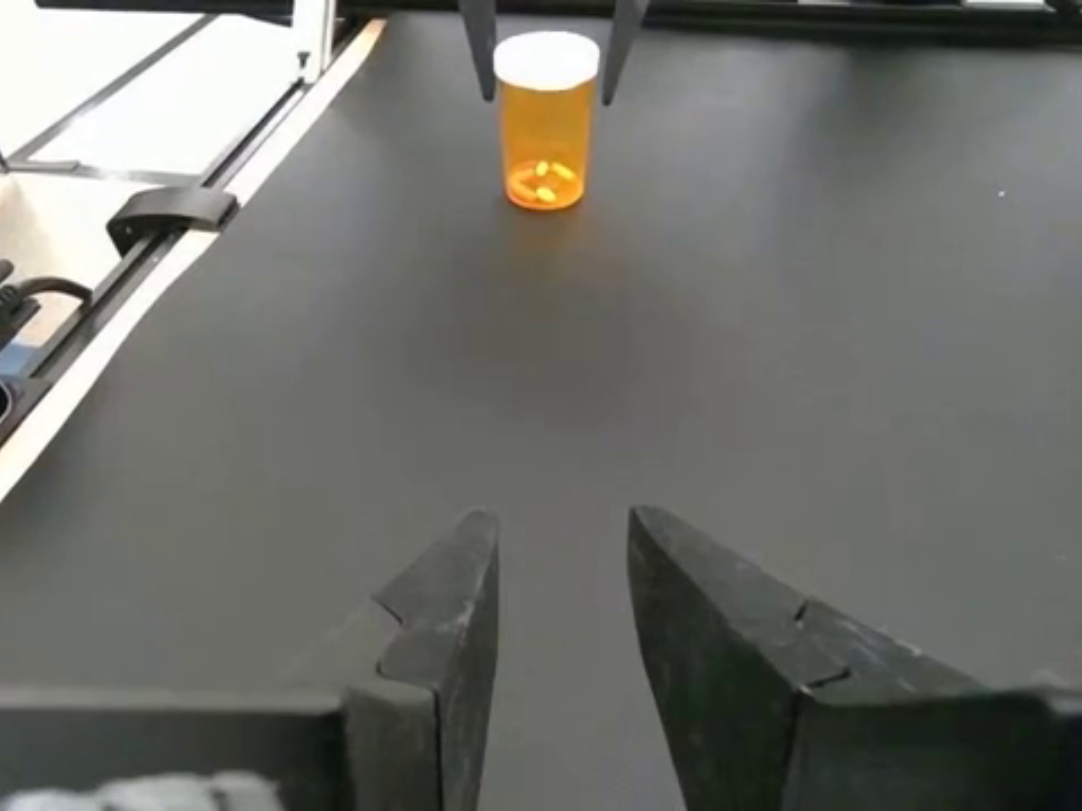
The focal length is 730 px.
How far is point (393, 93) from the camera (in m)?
0.433
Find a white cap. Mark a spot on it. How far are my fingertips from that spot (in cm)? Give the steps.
Where the fingertips would meet: at (563, 534), depth ≈ 10.9 cm
White cap: at (546, 59), depth ≈ 31.3 cm
Forward = object depth − fingertip depth = 31.3 − 10.9 = 20.4 cm
Right of the fingertips ≈ 1.3 cm
Down from the fingertips ≈ -16.9 cm
Straight-line distance = √(forward² + right² + down²) = √(20.4² + 1.3² + (-16.9)²) = 26.5 cm
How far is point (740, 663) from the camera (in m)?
0.068
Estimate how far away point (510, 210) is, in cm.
34.5
